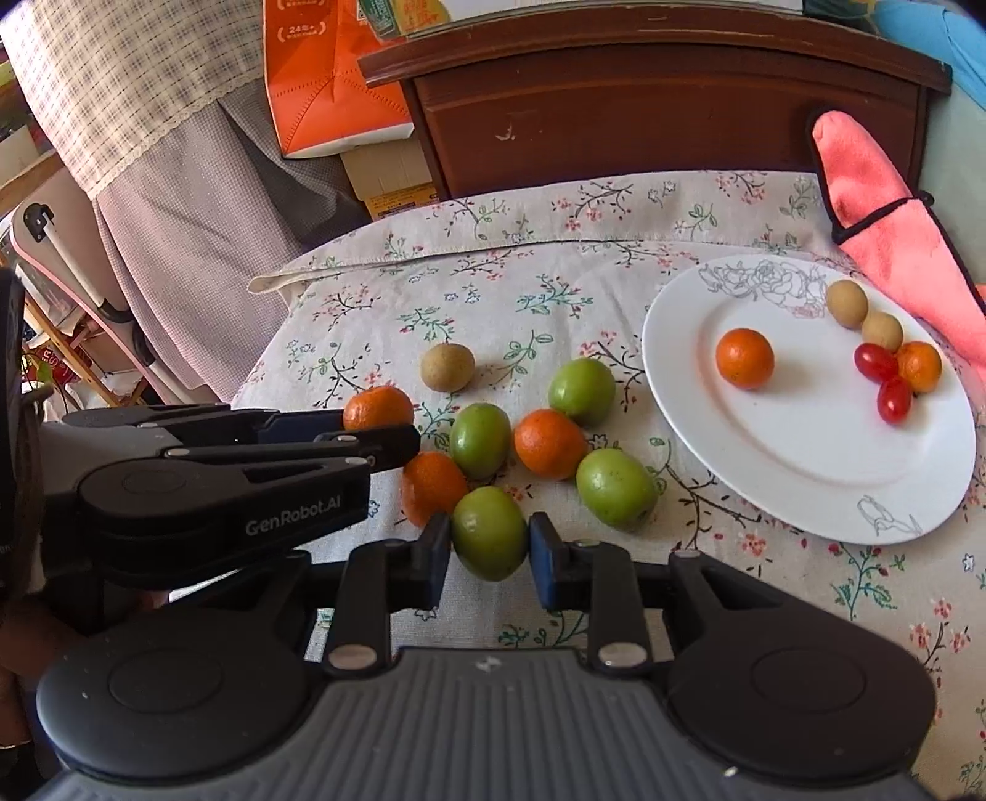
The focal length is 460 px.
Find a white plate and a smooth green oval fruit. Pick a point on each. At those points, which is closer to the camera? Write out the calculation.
White plate: at (806, 446), depth: about 17.2 cm
Smooth green oval fruit: at (480, 429), depth: about 19.8 cm
Depths: 17.2 < 19.8
Closer to the camera: white plate
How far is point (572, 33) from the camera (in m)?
0.225
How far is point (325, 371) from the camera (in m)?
0.291
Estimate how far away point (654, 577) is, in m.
0.088
